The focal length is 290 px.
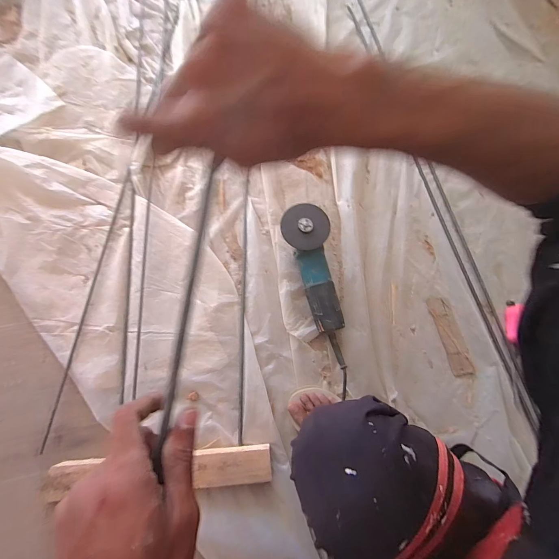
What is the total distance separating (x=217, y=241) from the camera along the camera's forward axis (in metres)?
0.68

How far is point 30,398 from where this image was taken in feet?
1.96

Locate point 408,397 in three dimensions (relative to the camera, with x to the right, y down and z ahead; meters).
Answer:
(0.263, 0.241, 0.600)

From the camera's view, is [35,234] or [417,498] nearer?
[417,498]

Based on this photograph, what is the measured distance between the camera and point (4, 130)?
28.67 inches

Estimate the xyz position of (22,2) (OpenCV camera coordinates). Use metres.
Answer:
(-0.788, -0.851, 0.902)

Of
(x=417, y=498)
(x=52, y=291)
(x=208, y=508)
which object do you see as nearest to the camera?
(x=417, y=498)

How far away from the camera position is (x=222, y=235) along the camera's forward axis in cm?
68.8

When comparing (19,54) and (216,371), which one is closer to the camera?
(216,371)

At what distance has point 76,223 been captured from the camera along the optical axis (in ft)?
2.20

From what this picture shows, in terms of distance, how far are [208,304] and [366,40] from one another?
917mm

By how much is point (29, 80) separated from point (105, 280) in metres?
0.65

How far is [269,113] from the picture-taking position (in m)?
0.15

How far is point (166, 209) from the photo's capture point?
0.70 m

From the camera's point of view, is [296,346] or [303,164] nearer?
[296,346]

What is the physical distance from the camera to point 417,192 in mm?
724

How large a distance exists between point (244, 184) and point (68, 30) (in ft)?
2.44

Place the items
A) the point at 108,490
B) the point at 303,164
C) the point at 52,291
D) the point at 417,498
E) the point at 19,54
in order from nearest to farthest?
the point at 108,490, the point at 417,498, the point at 52,291, the point at 303,164, the point at 19,54

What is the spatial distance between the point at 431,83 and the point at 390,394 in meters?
0.56

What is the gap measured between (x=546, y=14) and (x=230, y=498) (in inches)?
64.11

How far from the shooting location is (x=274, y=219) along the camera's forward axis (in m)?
0.69

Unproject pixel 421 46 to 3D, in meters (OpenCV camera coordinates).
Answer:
(0.433, -0.714, 0.899)

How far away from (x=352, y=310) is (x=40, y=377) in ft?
2.17
